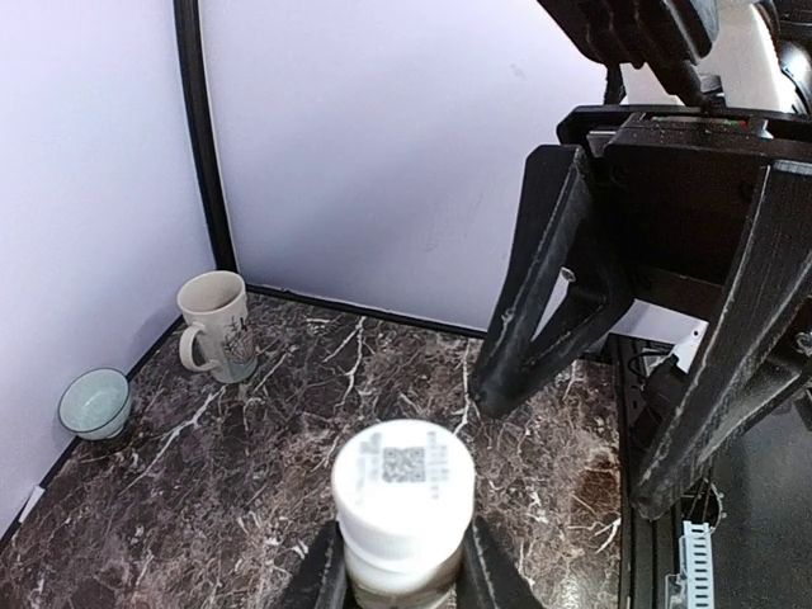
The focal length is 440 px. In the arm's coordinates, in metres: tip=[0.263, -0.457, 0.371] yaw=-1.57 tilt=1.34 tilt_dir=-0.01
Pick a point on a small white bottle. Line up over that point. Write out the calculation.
Small white bottle: pixel (404, 472)
Where the gripper would land: (405, 537)
Gap right in the image ≈ -0.001 m
Gap up in the image ≈ -0.001 m
Image right, in the arm's axes = (cos(yaw), sin(yaw)) = (cos(-1.57), sin(-1.57)) = (0.001, -1.000)
Image up, in the arm's axes = (-sin(yaw), cos(yaw)) = (1.000, 0.001)
Move = gap right · image right + gap up · image up = -0.001 · (0.001, -1.000) + (-0.001) · (1.000, 0.001) = (-0.001, 0.001) m
New position = tip + move = (0.263, -0.457) + (-0.001, 0.001) = (0.262, -0.456) m
Length of the move = √((-0.001)² + 0.001²) = 0.001 m
Lined up before moving (within 0.02 m)? 0.001 < 0.02, so yes
